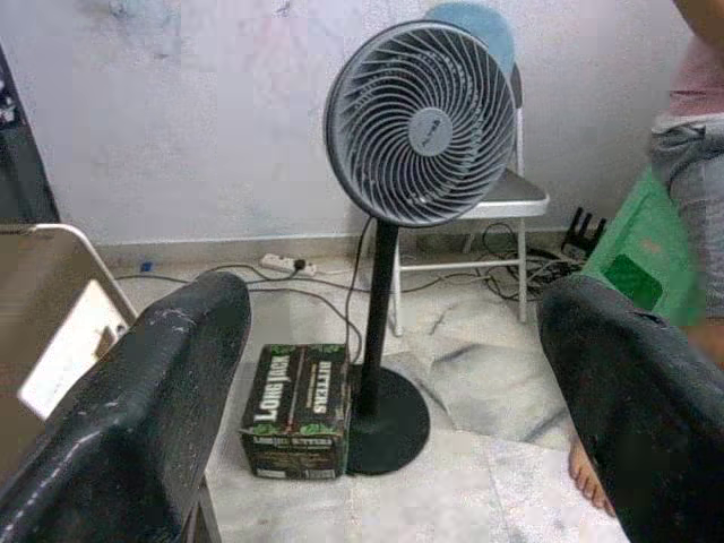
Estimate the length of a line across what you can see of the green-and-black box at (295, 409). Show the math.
Physical size ≈ 26.0 cm
Opposite edges: (295, 344), (295, 479)
Size in pixels = 479 - 344 = 135 px
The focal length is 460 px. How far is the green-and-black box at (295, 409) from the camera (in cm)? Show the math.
Distance = focal length · physical size / size in pixels = 460 · 26.0 / 135 = 88.6 cm
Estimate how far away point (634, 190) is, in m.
1.035
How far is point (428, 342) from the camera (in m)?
1.229
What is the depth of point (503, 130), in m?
0.617
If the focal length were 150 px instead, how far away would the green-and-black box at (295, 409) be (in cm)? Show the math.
Distance = focal length · physical size / size in pixels = 150 · 26.0 / 135 = 28.9 cm
